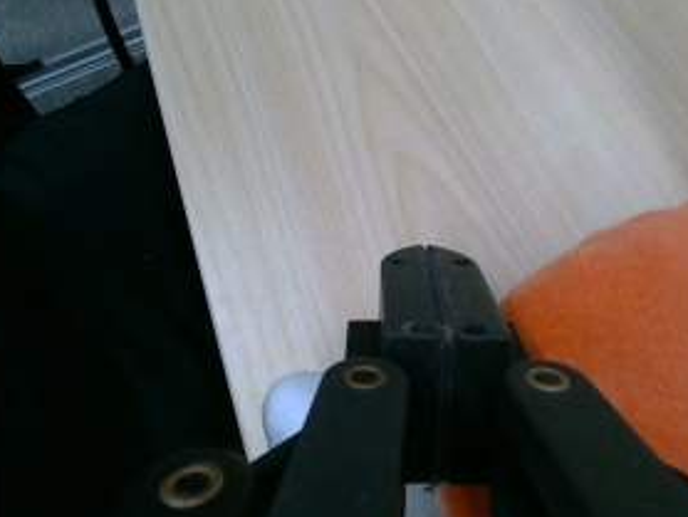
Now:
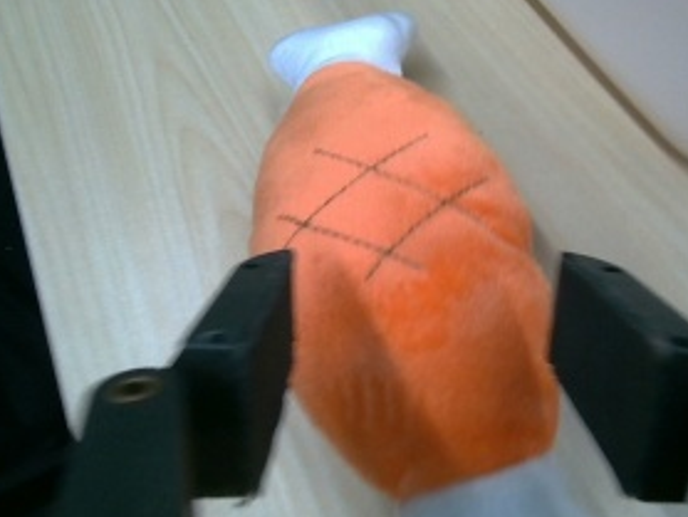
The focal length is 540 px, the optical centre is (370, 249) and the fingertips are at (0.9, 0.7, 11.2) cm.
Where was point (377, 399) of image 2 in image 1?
out of view
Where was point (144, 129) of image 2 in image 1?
[346, 152]
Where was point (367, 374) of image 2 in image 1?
out of view
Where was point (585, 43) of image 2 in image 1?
out of view
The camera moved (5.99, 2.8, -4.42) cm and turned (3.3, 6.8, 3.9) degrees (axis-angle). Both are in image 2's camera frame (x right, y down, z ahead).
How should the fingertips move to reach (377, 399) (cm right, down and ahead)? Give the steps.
In image 1: out of view, so can't triangulate
Depth ≈ 11.9 cm
Right of the camera = (x - centre x) × depth / focal length = (377 - 370) × 11.9 / 540 = 0.2 cm
Down from the camera = (y - centre y) × depth / focal length = (399 - 249) × 11.9 / 540 = 3.3 cm
From the fingertips = (right, down, depth) - fingertips = (0.2, 3.3, 11.9) - (0.9, 0.7, 11.2) = (-0.7, 2.6, 0.7) cm
Between the fingers? no
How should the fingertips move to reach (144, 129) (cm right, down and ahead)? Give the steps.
In image 1: (346, 152)
Lens distortion: small
Without the rotation = (346, 152) rotated by (-3.3, -6.8, -3.9) degrees = (276, 187)
Shift in x = 276 - 144 = 132 px
Pixels from centre = 276 - 370 = -94 px
Depth = (focal length × move right - pixels from centre × move ahead) / shift = (540 × 5.99 - (-94) × (-4.42)) / 132 = (3234.6 - 415.48) / 132 = 2819.12 / 132 = 21.4 cm
Right of the camera = (x - centre x) × depth / focal length = (144 - 370) × 21.4 / 540 = -9.0 cm
Down from the camera = (y - centre y) × depth / focal length = (129 - 249) × 21.4 / 540 = -4.8 cm
From the fingertips = (right, down, depth) - fingertips = (-9.0, -4.8, 21.4) - (0.9, 0.7, 11.2) = (-9.9, -5.5, 10.2) cm
Between the fingers? no
